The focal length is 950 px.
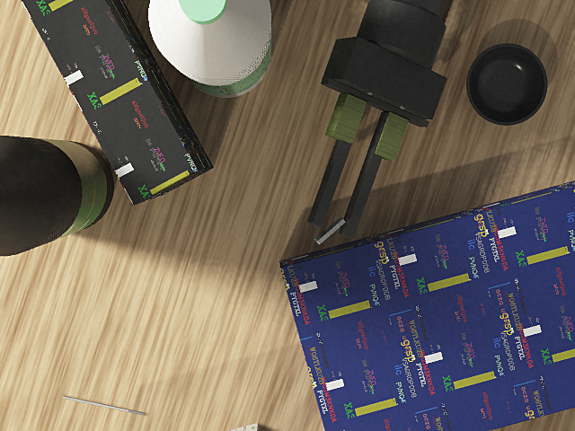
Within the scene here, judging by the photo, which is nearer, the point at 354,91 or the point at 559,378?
the point at 354,91

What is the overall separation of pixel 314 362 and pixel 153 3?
0.37 meters

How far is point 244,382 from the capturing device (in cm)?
93.2

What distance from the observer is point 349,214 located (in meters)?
0.84

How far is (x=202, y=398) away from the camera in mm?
932

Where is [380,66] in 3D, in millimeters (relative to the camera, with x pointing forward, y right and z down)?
(808, 79, -127)

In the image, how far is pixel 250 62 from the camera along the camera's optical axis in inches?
26.87

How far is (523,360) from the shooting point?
87.9cm

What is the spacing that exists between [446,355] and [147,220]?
0.31 metres

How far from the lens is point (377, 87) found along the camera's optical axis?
31.85 inches

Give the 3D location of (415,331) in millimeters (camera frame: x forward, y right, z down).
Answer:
(875, 118, 108)

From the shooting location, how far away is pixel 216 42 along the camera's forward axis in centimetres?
64.5

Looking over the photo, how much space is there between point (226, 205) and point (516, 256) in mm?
278

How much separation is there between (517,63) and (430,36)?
14.1cm

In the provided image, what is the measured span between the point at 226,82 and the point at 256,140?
0.605ft

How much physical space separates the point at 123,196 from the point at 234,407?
234 mm

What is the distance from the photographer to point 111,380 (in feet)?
3.05

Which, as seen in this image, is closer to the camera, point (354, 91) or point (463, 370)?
point (354, 91)

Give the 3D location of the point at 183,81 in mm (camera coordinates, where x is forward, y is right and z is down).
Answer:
(913, -100, -129)

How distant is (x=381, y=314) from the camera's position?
0.87 metres
